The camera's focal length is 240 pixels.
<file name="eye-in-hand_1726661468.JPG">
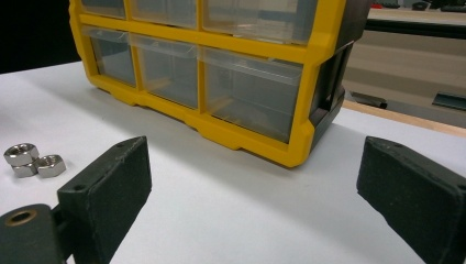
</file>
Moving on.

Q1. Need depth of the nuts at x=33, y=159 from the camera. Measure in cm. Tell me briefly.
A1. 22.3 centimeters.

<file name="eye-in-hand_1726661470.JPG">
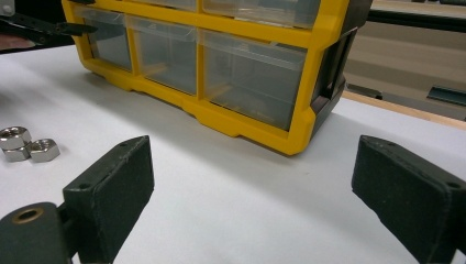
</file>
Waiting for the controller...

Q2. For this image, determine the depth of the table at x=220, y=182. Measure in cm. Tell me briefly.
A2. Somewhere near 21.0 centimeters.

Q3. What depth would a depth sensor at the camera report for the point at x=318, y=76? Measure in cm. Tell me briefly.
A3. 20.5 centimeters or so.

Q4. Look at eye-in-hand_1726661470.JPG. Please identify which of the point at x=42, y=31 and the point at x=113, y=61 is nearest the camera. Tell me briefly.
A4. Should be the point at x=42, y=31.

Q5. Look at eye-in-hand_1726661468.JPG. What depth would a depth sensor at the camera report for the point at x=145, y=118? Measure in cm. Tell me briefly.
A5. I'd estimate 33.4 centimeters.

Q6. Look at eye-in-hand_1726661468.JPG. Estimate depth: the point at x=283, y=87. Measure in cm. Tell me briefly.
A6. Estimated at 22.4 centimeters.

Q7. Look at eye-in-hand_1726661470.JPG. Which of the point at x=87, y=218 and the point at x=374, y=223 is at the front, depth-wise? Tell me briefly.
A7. The point at x=87, y=218.

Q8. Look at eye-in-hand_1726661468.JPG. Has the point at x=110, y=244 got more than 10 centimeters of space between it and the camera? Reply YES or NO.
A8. NO

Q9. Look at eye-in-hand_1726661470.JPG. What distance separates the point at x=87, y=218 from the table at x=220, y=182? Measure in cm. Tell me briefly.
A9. It's about 15.3 centimeters.

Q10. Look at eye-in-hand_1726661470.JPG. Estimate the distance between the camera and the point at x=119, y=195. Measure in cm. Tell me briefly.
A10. It's about 7.1 centimeters away.

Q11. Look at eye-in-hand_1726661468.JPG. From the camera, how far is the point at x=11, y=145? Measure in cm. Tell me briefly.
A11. I'd estimate 26.4 centimeters.

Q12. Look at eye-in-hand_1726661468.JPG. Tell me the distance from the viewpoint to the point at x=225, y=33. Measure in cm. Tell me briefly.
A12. Somewhere near 23.4 centimeters.

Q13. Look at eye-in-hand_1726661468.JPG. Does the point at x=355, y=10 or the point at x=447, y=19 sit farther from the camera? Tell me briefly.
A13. Looks like the point at x=447, y=19.

